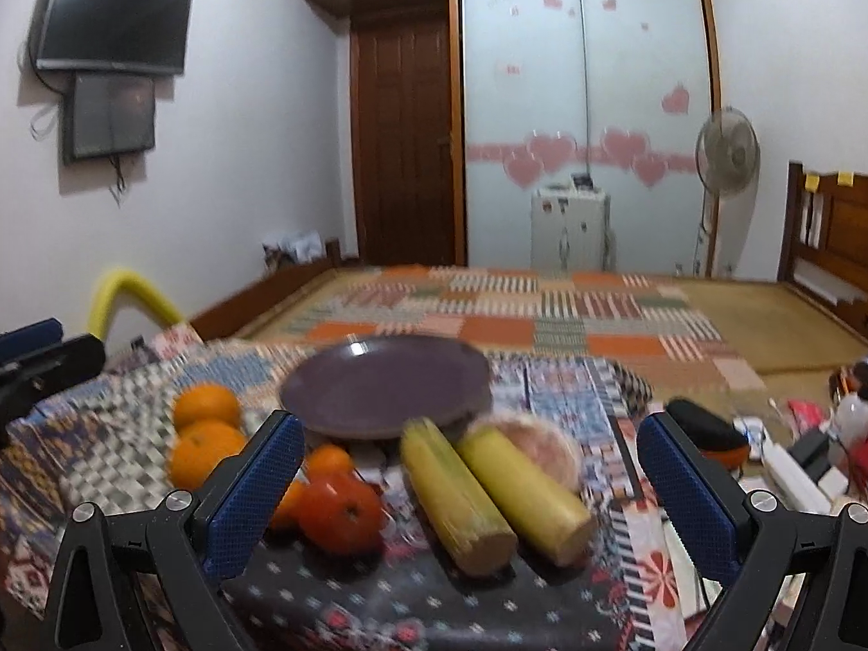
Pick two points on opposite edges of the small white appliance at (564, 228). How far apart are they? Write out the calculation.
Real size ≈ 37.2 cm
Endpoints: (531, 228), (608, 229)
Size in the image = √((608 - 531)² + (229 - 228)²) = 77 px
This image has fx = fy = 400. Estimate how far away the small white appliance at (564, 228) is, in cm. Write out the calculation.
Depth = focal length · real size / size in the image = 400 · 37.2 / 77 = 193.2 cm
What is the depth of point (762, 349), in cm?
79.4
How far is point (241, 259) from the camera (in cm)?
177.5
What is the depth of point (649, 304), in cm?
110.8
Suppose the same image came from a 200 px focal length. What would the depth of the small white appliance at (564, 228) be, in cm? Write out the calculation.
Depth = focal length · real size / size in the image = 200 · 37.2 / 77 = 96.6 cm
